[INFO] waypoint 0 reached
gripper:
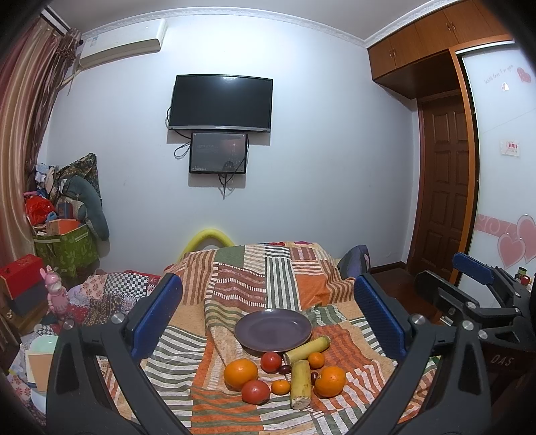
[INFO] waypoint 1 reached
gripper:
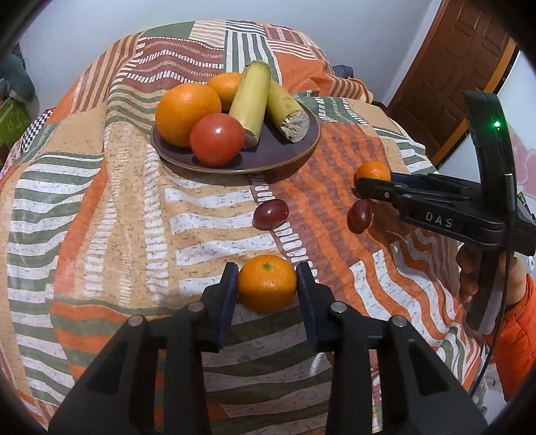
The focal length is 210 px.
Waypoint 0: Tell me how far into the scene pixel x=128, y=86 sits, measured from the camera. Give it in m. Its depth is about 1.09 m.
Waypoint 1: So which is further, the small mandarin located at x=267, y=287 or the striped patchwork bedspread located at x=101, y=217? The striped patchwork bedspread is deeper.
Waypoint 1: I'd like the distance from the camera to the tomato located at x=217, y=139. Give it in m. I'd say 0.15 m.
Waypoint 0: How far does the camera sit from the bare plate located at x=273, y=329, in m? About 0.47 m.
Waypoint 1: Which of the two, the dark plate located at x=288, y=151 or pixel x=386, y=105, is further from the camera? Looks like pixel x=386, y=105.
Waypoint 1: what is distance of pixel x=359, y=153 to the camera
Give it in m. Roughly 0.22 m from the viewpoint.
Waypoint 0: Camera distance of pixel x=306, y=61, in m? Depth: 1.39 m.
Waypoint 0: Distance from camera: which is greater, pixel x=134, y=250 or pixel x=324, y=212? Pixel x=324, y=212, it's more distant.
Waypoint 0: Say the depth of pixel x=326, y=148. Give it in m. Maybe 1.58 m.
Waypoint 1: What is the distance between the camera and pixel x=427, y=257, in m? Depth: 0.15 m.
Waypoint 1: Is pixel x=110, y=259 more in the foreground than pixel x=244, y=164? yes
